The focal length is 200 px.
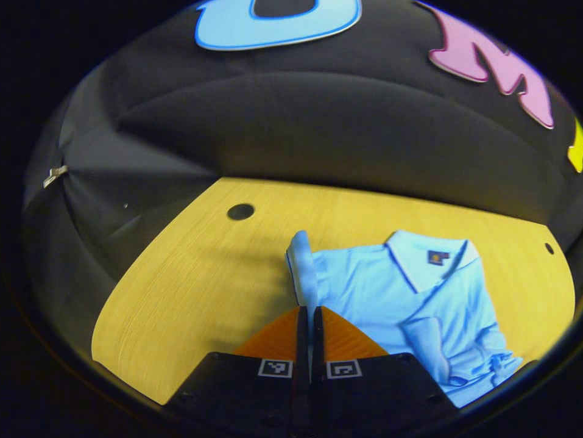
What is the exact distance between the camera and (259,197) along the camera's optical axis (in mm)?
403

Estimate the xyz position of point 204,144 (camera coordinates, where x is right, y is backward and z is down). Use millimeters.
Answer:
(-192, -365, -182)

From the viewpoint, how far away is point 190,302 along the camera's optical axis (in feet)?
0.690

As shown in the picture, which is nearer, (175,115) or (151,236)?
(175,115)

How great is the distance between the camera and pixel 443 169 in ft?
0.906

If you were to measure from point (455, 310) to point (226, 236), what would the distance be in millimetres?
365

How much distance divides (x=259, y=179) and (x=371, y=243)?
1.005ft

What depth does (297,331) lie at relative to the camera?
0.095 metres

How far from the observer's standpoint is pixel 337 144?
1.026ft

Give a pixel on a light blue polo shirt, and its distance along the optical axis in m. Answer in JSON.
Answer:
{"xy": [410, 304], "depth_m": 0.187}

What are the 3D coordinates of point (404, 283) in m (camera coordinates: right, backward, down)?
(0.151, -0.217, 0.099)

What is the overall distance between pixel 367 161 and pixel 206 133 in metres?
0.325

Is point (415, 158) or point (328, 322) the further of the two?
point (415, 158)

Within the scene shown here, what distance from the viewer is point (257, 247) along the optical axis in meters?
0.293

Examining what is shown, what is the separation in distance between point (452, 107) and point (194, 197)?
0.608 meters

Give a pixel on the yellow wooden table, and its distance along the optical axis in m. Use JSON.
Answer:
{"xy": [179, 292], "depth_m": 0.222}

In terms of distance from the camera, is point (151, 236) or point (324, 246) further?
point (151, 236)

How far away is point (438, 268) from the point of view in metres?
0.223

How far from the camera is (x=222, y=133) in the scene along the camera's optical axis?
0.335 meters
